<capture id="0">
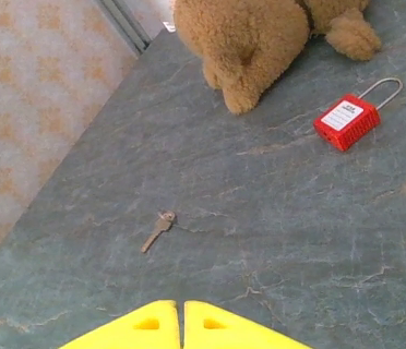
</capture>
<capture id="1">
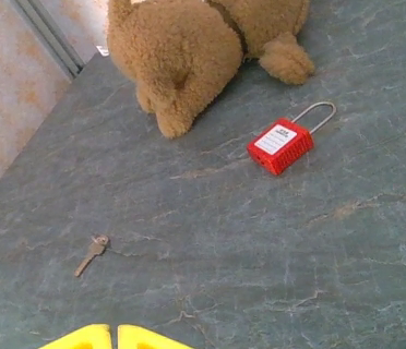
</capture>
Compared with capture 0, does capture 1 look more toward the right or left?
Right.
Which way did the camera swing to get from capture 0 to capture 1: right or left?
Right.
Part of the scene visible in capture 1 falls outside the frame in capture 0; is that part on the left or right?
Right.
